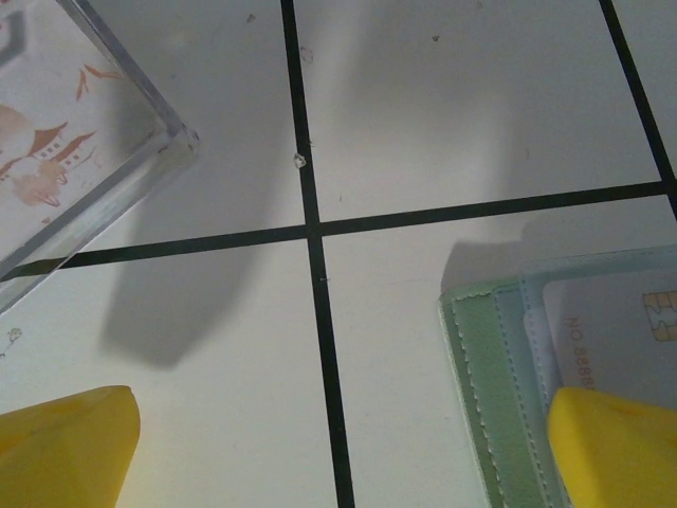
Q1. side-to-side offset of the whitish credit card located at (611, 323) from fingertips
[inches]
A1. right by 2.5 in

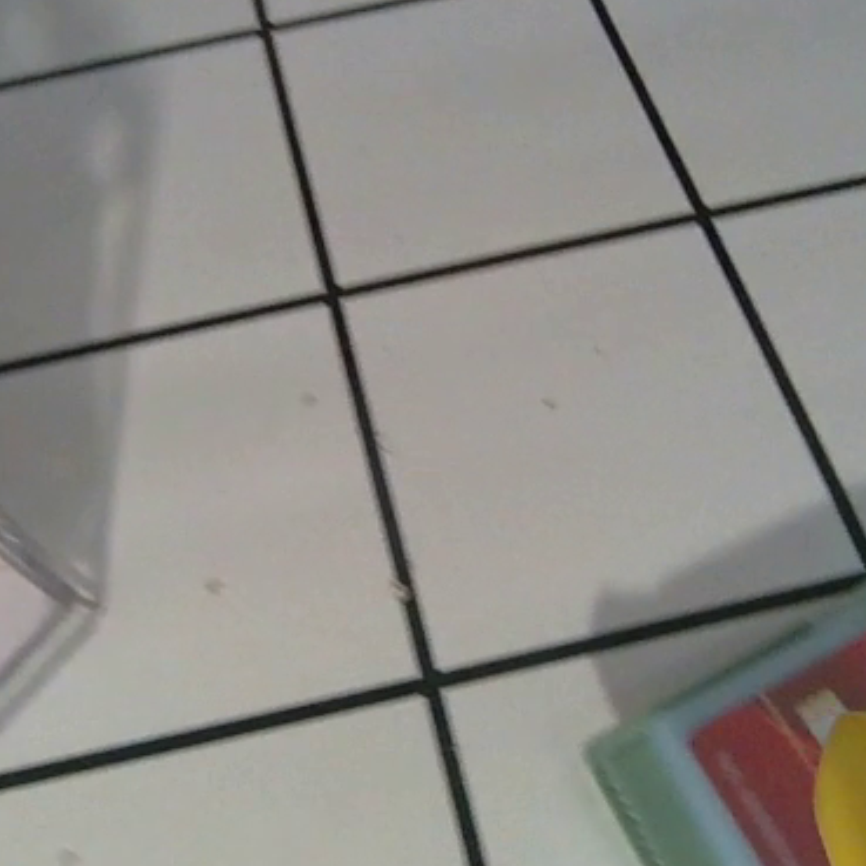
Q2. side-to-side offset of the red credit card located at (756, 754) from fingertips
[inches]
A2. right by 3.1 in

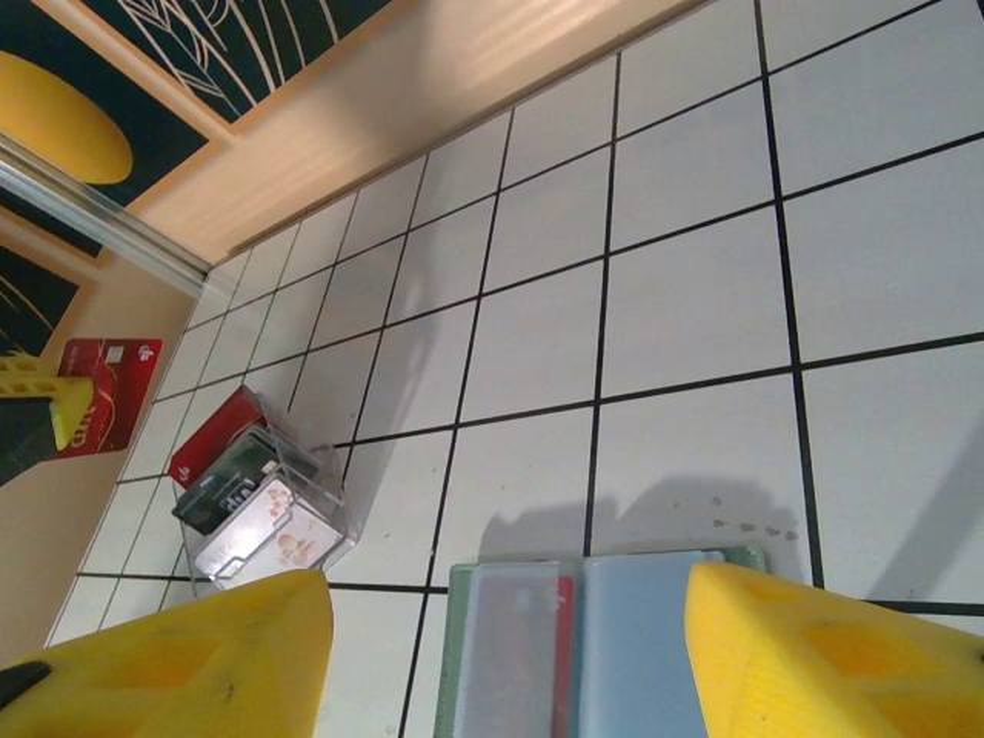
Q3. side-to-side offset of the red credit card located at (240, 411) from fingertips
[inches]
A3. left by 6.9 in

